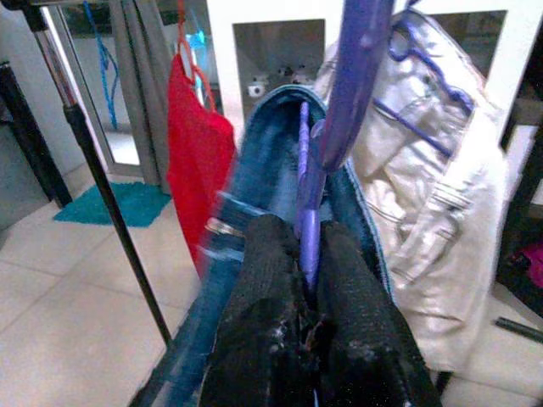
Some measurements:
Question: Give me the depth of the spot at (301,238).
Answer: 81mm

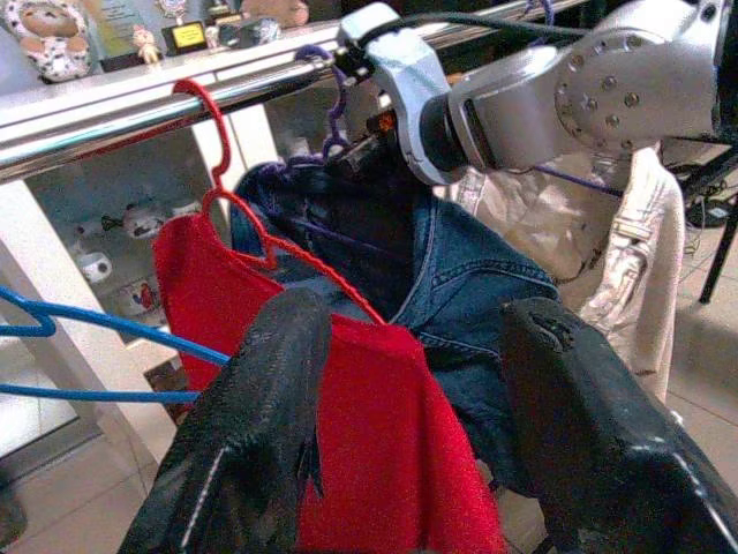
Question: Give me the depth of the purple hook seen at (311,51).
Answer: 302mm

